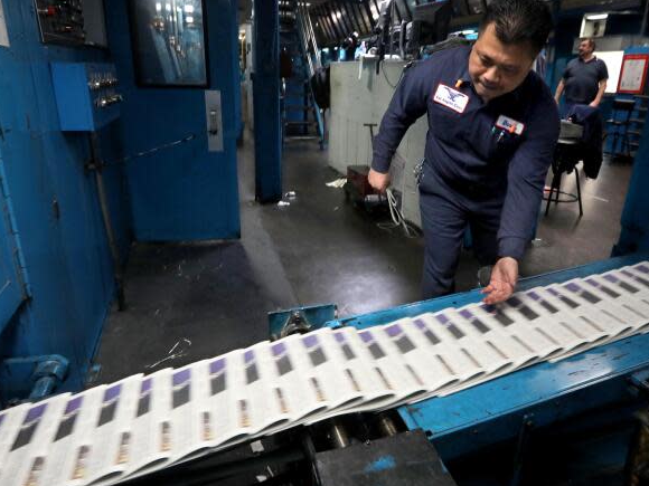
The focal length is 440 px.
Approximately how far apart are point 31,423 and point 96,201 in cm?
194

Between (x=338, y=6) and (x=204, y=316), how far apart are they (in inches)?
643

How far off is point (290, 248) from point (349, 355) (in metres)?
2.75

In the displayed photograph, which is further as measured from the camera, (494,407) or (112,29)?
(112,29)

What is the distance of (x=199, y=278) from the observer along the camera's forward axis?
3.35 meters

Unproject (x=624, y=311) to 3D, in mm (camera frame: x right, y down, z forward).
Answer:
(960, 217, 1342)

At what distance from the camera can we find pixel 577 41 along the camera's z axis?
7386 mm

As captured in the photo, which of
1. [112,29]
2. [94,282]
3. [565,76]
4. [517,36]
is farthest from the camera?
[565,76]

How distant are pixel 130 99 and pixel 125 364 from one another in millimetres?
2041

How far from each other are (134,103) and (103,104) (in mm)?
1119

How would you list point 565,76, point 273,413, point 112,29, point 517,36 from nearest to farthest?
point 273,413 < point 517,36 < point 112,29 < point 565,76

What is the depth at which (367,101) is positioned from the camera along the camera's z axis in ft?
15.9

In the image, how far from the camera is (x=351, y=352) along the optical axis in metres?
1.20

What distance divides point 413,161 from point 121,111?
237 centimetres

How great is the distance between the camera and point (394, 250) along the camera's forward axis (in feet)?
12.4

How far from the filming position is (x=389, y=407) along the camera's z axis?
1041mm

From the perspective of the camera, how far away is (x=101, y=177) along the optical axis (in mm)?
2724

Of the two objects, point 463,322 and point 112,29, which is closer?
point 463,322

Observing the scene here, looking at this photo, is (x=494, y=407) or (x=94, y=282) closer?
(x=494, y=407)

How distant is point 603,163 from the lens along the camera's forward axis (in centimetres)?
711

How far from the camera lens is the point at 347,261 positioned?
3618 millimetres

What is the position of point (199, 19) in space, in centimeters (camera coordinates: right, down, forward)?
(-94, -171, 335)

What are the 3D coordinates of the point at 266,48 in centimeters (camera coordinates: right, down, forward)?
(-57, -196, 437)
